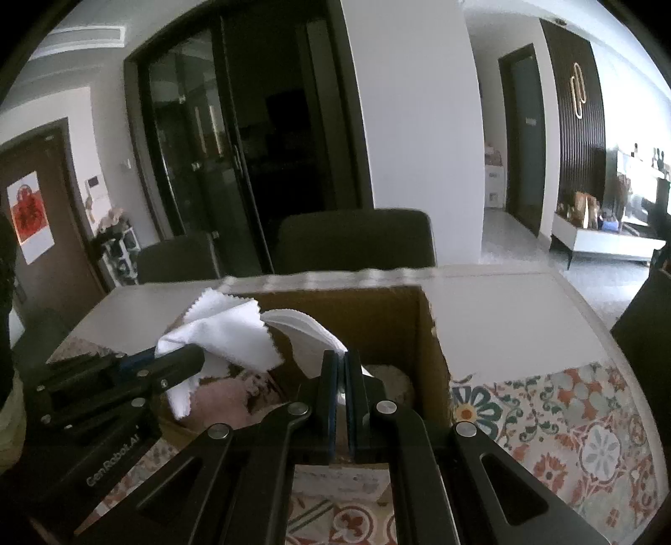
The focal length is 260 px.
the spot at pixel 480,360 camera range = 304 mm
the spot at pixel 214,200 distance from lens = 1511 mm
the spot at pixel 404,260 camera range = 543 mm
